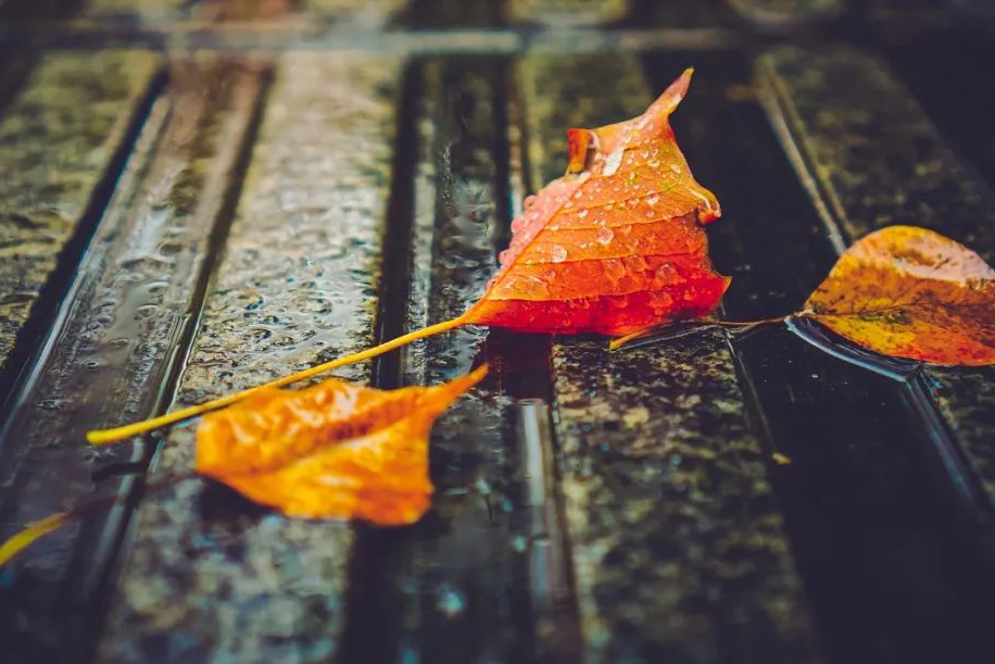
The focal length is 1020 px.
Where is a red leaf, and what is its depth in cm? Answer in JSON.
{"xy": [581, 252], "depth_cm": 17.8}
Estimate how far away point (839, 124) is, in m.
0.242
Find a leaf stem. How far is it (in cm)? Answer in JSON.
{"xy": [279, 381], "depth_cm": 17.7}
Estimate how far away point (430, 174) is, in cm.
23.4
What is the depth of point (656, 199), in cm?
17.7
